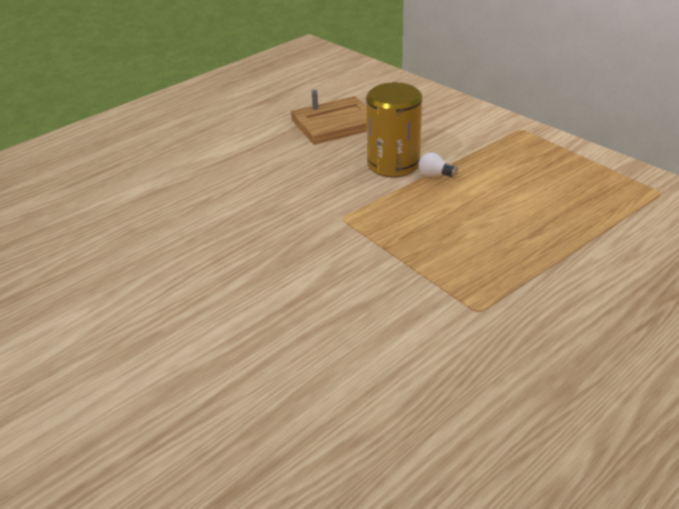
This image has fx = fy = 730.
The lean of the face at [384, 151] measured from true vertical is 0 deg.
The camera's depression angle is 38 deg.
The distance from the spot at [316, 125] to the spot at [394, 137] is 17.7 cm.
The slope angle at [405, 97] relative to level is 1 deg.
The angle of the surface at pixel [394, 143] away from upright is 0 deg.
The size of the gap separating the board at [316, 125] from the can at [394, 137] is 6.7 cm.
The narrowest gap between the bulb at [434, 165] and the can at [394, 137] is 0.5 cm.
